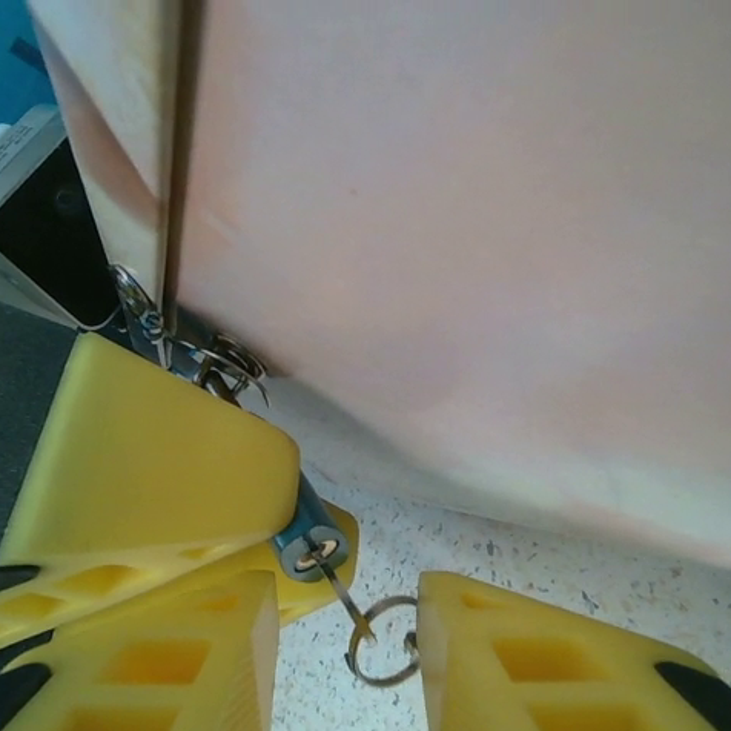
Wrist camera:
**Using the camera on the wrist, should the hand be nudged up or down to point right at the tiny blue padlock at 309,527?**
up

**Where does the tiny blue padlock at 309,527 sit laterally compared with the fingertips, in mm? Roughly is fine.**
left by 6

